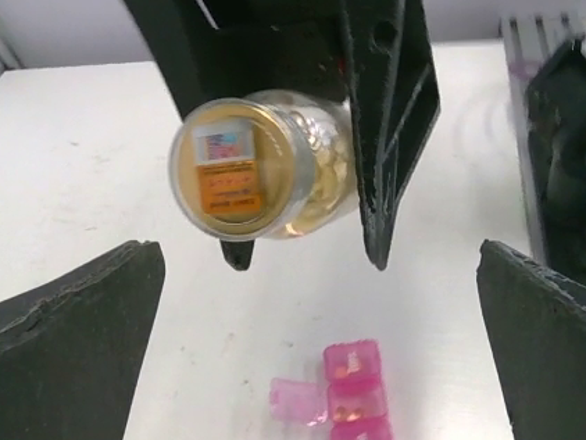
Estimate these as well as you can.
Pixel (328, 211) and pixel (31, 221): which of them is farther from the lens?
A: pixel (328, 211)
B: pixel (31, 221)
B

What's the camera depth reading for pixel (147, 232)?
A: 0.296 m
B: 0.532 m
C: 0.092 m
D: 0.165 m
B

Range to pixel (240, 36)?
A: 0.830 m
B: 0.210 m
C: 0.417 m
B

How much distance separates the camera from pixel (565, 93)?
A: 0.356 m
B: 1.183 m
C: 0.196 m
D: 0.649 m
A

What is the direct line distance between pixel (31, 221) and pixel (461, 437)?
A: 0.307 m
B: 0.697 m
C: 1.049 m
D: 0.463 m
D

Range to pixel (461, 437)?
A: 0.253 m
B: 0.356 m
B

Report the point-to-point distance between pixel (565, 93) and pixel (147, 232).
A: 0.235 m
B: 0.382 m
B

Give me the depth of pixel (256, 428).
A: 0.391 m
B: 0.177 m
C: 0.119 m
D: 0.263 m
A

